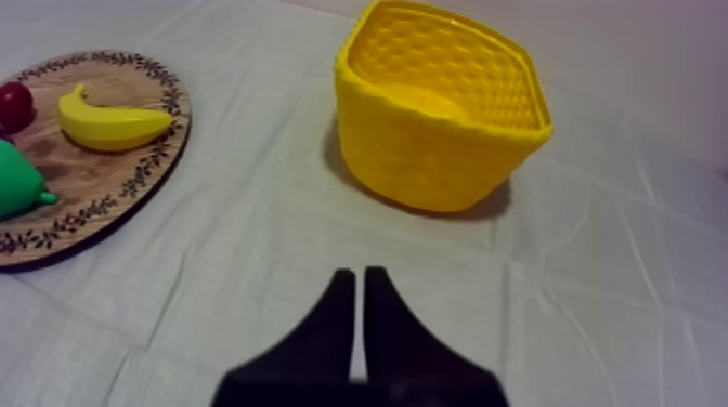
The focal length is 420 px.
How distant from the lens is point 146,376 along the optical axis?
21.7cm

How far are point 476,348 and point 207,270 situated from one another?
0.656 ft

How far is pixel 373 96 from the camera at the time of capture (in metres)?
0.280

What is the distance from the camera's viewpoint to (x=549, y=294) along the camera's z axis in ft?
1.094

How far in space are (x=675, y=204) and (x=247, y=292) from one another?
0.560m

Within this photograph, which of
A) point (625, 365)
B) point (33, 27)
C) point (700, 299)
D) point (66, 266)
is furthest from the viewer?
point (33, 27)

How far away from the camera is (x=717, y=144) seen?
1.962ft

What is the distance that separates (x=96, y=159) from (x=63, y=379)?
0.644 feet

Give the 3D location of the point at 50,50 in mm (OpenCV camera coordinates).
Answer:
(-426, -203, 402)

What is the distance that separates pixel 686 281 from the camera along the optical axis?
389mm

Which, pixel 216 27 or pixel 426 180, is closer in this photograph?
pixel 426 180

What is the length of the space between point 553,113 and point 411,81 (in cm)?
22.1

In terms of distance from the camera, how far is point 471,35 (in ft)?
1.415

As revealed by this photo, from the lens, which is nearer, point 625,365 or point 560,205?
point 625,365

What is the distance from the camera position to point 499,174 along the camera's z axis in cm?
32.4

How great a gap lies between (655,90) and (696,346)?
44.0 centimetres

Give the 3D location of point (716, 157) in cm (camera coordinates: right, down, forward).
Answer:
(65.7, -9.2, 61.2)

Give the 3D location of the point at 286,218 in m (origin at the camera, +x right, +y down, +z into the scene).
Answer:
(-0.070, 0.010, 0.324)

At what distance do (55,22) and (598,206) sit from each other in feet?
2.557

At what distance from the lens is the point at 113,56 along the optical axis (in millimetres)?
401

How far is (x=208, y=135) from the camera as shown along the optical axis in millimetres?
364

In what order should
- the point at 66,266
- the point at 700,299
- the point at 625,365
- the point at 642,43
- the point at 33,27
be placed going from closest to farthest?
1. the point at 66,266
2. the point at 625,365
3. the point at 700,299
4. the point at 33,27
5. the point at 642,43
